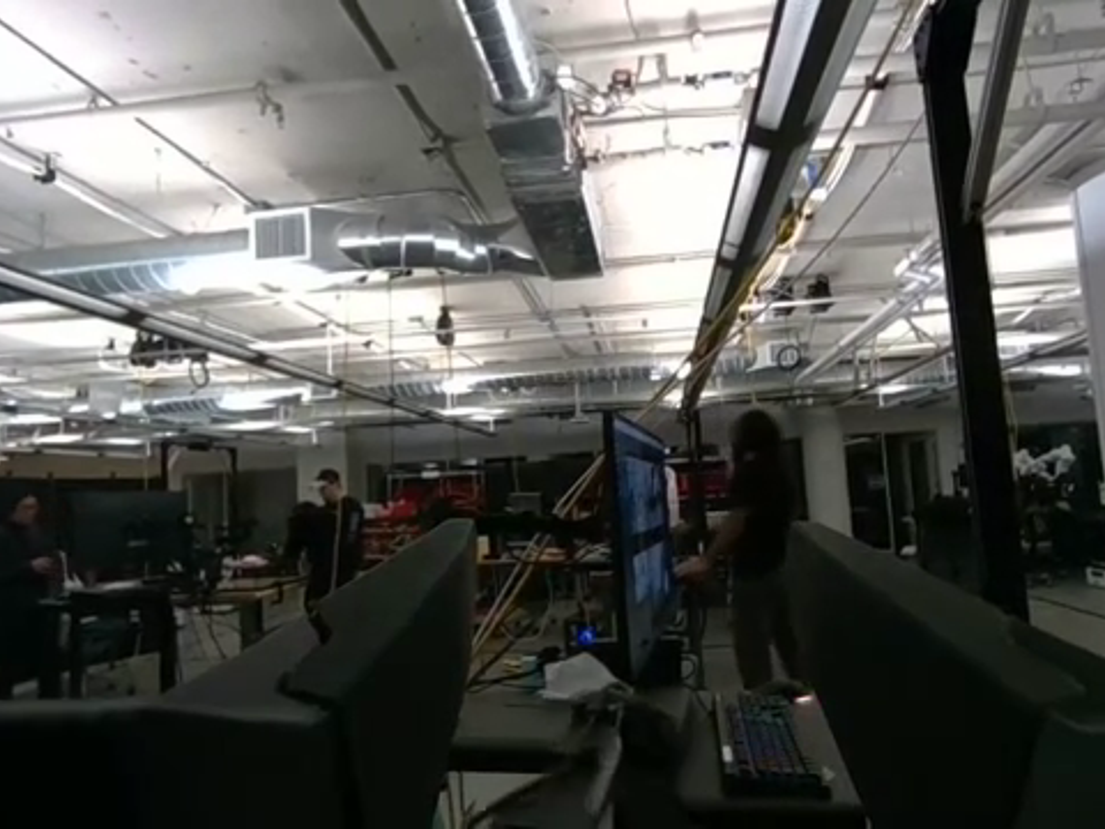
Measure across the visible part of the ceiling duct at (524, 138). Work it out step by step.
Physical span ≈ 28.1 cm
Endpoints: (496, 147), (567, 127)
Span in the image = sqrt((567 - 496)^2 + (147 - 127)^2) = 74 px
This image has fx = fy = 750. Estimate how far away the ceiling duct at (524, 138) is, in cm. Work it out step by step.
Depth = focal length * physical span / span in the image = 750 * 28.1 / 74 = 284.8 cm
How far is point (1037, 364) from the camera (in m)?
5.471
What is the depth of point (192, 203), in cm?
370.5
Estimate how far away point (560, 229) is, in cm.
343.3
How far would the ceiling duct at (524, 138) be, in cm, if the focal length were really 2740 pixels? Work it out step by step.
Depth = focal length * physical span / span in the image = 2740 * 28.1 / 74 = 1040.5 cm
